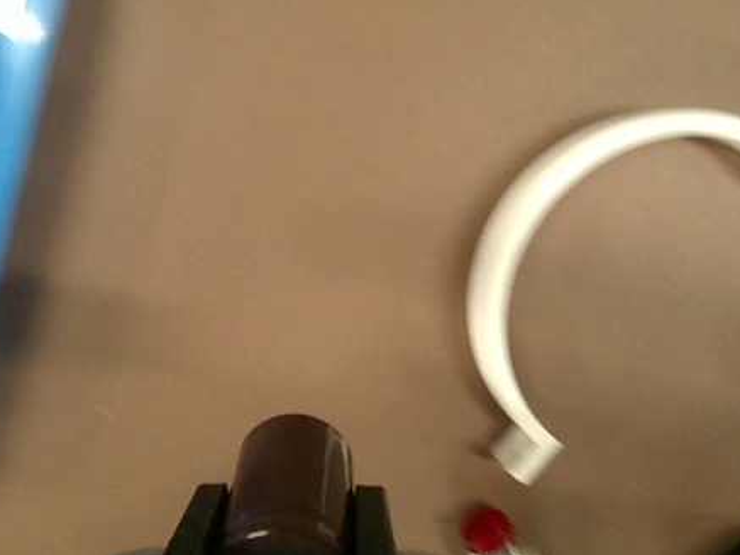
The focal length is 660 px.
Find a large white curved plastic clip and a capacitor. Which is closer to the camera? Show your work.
Large white curved plastic clip: pixel (498, 263), depth: about 26.9 cm
Capacitor: pixel (290, 516), depth: about 13.3 cm
Compare the depths: 13.3 < 26.9
Closer to the camera: capacitor
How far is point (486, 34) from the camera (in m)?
0.266
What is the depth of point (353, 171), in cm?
27.7
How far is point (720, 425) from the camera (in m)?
0.318
